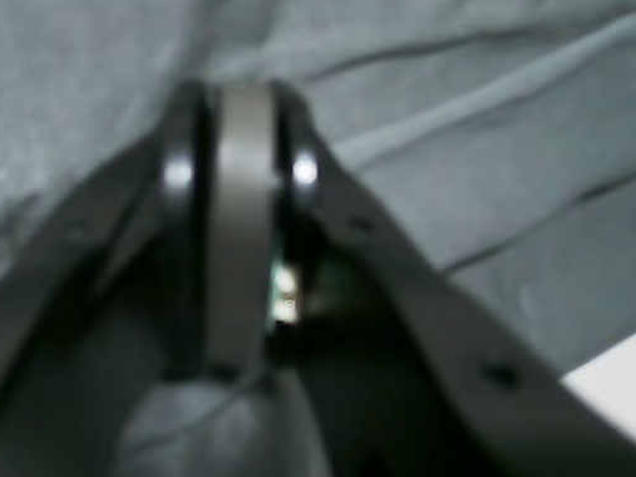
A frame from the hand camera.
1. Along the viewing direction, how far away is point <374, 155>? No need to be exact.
It's about 143 millimetres away.
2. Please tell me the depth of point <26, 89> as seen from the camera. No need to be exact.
105 millimetres.
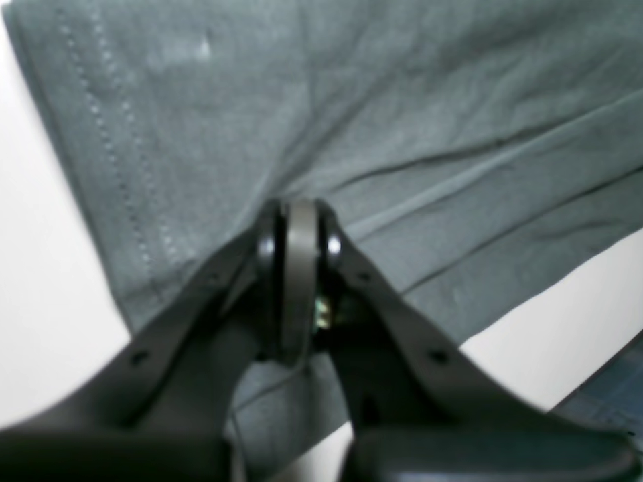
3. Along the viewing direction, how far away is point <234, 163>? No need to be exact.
It's about 113 millimetres away.
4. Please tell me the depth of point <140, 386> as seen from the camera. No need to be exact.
55 millimetres.
